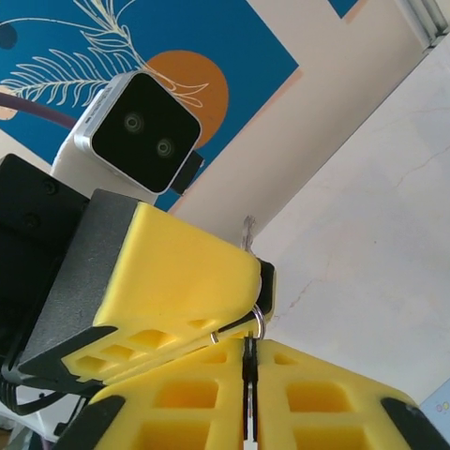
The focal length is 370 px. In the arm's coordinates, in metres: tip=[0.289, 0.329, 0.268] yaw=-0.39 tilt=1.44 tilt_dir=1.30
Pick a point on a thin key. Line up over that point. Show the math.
Thin key: pixel (249, 349)
Spot straight below the gripper: (251, 356)
Offset right in the picture ≈ 0.008 m
Offset up in the picture ≈ -0.006 m
Picture right, in the arm's axes = (cos(yaw), sin(yaw)) = (cos(-0.39), sin(-0.39)) = (0.925, -0.380)
Picture up, in the arm's axes = (-sin(yaw), cos(yaw)) = (0.380, 0.925)
Move = offset right · picture right + offset up · picture up = 0.008 · (0.925, -0.380) + (-0.006) · (0.380, 0.925) = (0.005, -0.009) m
New position = tip + move = (0.289, 0.329) + (0.005, -0.009) = (0.294, 0.320) m
Distance to move = √(0.005² + (-0.009)²) = 0.010 m
Lined up already (within 0.02 m)? 0.010 < 0.02, so yes
